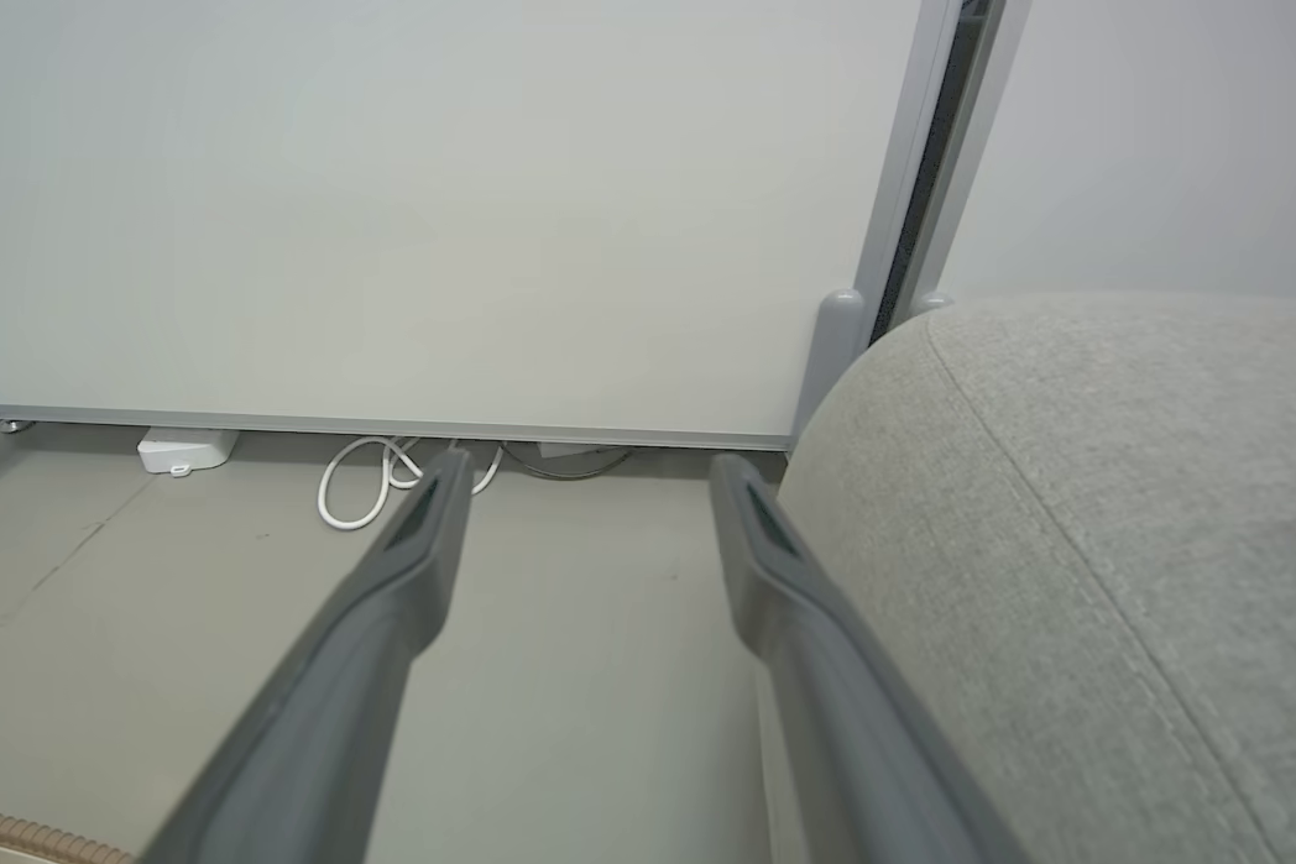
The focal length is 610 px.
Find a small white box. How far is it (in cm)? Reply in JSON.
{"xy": [181, 453], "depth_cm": 71.1}
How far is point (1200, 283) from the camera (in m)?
0.519
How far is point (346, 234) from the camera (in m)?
0.549
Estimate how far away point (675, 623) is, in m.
0.551
